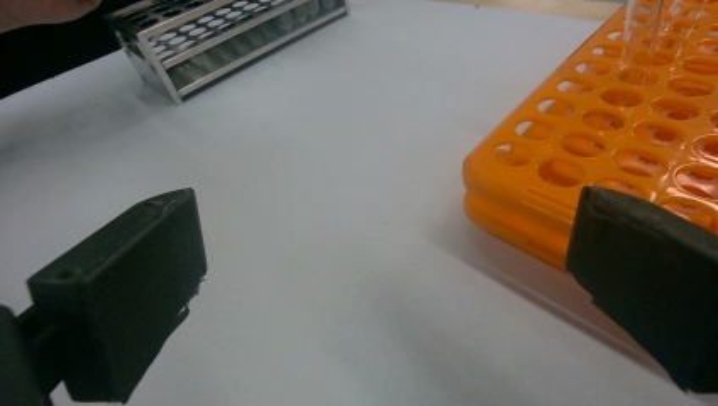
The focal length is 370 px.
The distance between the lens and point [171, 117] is 35.3 centimetres.
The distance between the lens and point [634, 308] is 7.1 centimetres.
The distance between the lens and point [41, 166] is 32.9 centimetres.
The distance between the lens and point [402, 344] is 16.6 centimetres.
